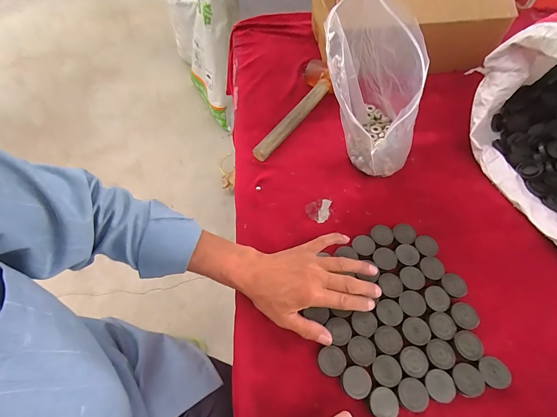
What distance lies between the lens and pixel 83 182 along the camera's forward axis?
34.0 cm

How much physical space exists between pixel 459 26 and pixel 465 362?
59.1 cm

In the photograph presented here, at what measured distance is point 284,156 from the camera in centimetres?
54.8

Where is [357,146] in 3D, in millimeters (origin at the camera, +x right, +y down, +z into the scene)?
(139, -110, 525)

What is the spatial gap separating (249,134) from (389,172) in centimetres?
27.6

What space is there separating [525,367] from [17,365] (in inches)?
20.66

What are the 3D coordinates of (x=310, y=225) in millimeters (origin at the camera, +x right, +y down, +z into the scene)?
(51, 26, 474)

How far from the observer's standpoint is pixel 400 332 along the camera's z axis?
1.211 ft

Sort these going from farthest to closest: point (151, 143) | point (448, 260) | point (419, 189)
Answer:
point (151, 143), point (419, 189), point (448, 260)

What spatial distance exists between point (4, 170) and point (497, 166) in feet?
2.18

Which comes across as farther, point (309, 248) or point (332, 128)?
point (332, 128)

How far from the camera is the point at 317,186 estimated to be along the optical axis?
0.52 metres

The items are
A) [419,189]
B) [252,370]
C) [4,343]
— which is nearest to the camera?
[4,343]

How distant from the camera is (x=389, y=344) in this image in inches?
14.20

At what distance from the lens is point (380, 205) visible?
49.5 cm

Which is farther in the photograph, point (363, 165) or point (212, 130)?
point (212, 130)

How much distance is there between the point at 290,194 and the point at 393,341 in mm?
265

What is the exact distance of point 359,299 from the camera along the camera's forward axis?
0.37 meters

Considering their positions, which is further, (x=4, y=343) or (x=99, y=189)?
(x=99, y=189)

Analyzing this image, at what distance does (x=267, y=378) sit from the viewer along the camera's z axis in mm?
353

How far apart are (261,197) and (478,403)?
39.2 cm

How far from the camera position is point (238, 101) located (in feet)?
2.16

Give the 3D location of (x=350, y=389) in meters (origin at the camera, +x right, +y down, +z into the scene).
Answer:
(0.082, 0.207, 0.339)
